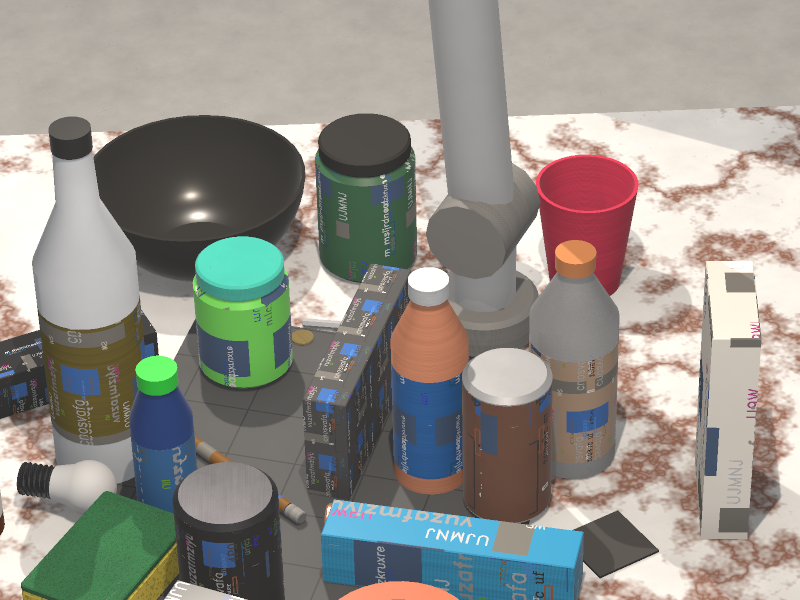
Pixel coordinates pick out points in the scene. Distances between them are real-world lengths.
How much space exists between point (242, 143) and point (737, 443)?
0.590 meters

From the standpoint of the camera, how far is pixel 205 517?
1953mm

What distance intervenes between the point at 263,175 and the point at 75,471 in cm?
40.8

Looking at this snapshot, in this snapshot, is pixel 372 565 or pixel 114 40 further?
pixel 114 40

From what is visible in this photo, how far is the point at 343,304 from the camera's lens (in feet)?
7.643

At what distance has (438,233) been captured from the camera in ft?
7.256

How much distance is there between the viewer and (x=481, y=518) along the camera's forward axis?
6.907 ft

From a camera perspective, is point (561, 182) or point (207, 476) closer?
point (207, 476)

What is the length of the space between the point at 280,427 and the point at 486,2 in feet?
1.219

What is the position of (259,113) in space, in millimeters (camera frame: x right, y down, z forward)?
(-182, -242, 3665)

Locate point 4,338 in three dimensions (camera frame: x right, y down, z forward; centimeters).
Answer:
(-32.2, 3.1, 230.3)

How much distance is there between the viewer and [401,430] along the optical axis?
2110mm

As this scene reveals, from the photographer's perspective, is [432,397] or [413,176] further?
[413,176]

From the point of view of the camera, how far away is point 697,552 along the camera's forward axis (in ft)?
6.823

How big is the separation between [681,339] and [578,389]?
215 millimetres

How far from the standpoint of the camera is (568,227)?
2271 mm

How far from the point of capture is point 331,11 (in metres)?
3.863
